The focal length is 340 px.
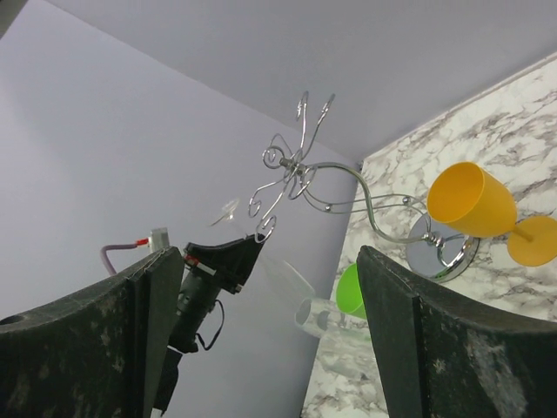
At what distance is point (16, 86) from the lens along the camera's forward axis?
73.5 cm

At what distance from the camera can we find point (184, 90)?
0.893m

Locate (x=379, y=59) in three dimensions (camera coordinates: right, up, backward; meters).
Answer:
(0.200, 0.310, -0.693)

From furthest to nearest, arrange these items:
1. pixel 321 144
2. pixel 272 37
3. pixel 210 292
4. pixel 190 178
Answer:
pixel 321 144, pixel 190 178, pixel 272 37, pixel 210 292

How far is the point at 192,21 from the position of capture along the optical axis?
73.3 cm

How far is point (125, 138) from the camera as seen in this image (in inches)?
31.72

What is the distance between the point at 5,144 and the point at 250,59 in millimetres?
555

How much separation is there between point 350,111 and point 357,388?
2.075 feet

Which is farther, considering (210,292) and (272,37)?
(272,37)

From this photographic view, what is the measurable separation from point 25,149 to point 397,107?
0.831 m

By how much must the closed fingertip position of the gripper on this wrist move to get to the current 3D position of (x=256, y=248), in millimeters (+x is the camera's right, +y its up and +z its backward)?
(-33, -39, -390)

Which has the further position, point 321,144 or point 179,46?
point 321,144

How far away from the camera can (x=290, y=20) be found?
665 mm

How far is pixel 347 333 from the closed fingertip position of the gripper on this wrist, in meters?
0.410

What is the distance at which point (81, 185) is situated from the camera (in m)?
0.744

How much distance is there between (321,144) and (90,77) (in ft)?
2.068

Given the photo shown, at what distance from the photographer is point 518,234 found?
0.495 m

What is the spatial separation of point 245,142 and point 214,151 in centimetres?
9.4

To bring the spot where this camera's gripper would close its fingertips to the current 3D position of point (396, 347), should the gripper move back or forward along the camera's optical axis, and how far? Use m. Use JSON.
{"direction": "back", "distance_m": 0.050}

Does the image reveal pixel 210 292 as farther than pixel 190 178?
No

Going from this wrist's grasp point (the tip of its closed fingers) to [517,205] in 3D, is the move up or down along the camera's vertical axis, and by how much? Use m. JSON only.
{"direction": "up", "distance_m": 0.029}

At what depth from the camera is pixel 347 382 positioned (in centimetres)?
69.2

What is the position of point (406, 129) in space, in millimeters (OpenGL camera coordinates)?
(320, 209, -864)

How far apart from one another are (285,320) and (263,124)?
1.759 ft

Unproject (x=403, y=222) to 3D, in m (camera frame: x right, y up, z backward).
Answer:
(0.266, -0.024, -0.742)

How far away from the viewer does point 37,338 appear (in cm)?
6.2

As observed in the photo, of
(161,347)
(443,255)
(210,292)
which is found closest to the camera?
(161,347)
